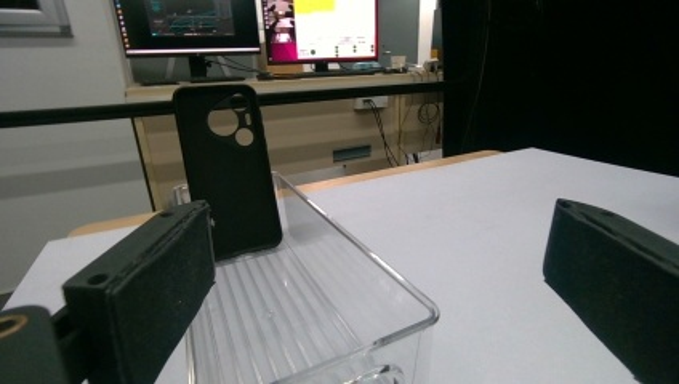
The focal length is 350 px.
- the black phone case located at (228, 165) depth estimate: 34 cm
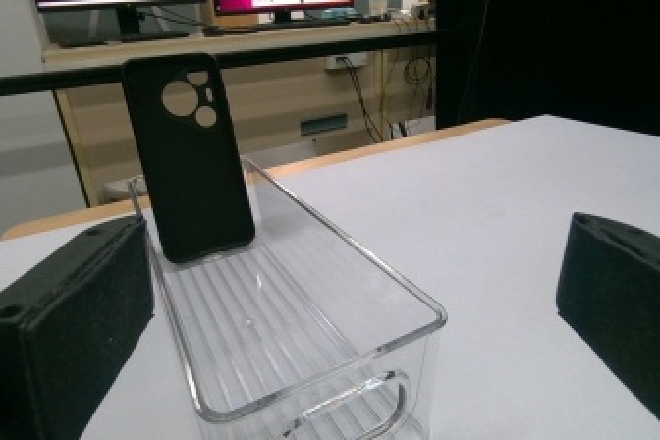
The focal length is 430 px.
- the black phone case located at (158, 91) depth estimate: 34 cm
